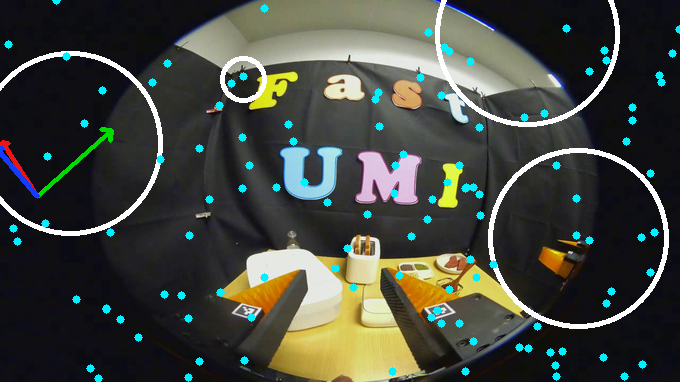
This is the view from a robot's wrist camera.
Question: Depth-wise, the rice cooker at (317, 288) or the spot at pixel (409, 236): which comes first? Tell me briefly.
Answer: The rice cooker at (317, 288) is closer to the camera.

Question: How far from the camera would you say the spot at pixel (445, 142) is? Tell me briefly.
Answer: Somewhere near 74.8 centimetres.

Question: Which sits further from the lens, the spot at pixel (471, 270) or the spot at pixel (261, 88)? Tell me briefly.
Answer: The spot at pixel (261, 88) is more distant.

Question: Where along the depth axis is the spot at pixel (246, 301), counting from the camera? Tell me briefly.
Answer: That's 7.4 centimetres.

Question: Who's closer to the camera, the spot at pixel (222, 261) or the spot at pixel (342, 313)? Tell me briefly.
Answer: The spot at pixel (342, 313) is nearer the lens.

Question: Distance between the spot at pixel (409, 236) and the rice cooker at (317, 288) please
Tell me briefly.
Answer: My estimate is 62.2 centimetres.

